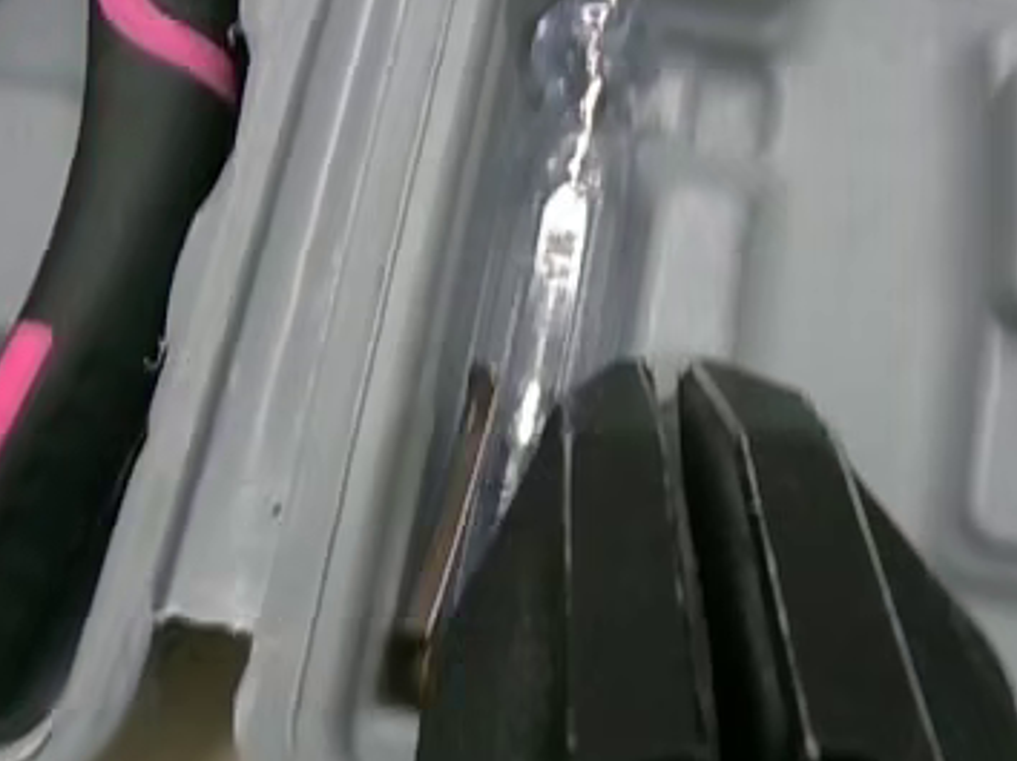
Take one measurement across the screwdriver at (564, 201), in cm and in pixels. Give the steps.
Real span ≈ 1.3 cm
Edges: (504, 187), (627, 216)
Span in the image = sqrt((627 - 504)^2 + (216 - 187)^2) = 126 px
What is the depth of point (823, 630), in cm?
6.2
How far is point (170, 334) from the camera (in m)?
0.096
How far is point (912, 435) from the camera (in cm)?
11.2
